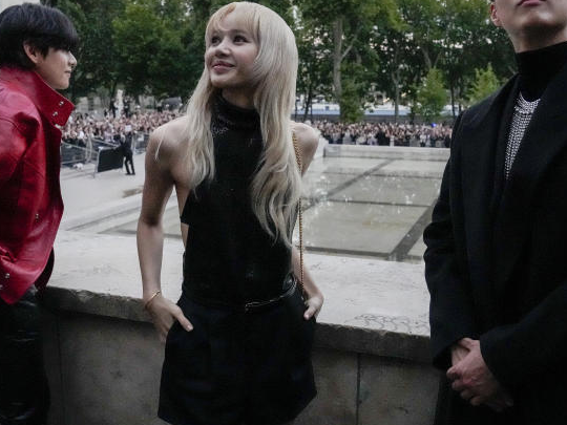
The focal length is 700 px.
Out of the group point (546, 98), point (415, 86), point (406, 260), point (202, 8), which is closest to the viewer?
point (546, 98)

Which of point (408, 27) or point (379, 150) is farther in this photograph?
point (408, 27)

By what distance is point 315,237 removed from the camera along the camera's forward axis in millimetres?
11288

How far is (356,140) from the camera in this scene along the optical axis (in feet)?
126

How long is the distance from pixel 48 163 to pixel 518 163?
1.50m

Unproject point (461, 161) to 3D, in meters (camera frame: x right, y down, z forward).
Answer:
(0.46, -0.13, 1.85)

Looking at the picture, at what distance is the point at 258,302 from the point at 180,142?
532 mm

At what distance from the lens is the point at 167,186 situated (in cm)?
217

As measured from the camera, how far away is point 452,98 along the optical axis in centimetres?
5567

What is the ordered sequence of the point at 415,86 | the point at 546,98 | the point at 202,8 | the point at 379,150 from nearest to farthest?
the point at 546,98 → the point at 379,150 → the point at 202,8 → the point at 415,86

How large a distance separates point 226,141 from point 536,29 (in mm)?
899

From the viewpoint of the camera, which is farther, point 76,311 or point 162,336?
point 76,311

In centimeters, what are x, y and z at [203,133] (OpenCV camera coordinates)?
(-24, -23, 207)

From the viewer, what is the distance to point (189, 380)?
199 centimetres

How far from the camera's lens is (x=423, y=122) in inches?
2472

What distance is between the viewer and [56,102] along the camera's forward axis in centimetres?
234

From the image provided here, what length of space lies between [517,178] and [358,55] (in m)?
48.5

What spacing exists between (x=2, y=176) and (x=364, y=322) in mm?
1201

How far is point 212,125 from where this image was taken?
214 cm

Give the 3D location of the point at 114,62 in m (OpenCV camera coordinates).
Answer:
(-12.61, -11.24, 51.76)

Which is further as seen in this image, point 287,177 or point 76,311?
point 76,311

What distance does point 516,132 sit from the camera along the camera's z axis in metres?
1.78

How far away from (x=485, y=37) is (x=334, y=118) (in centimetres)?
1750
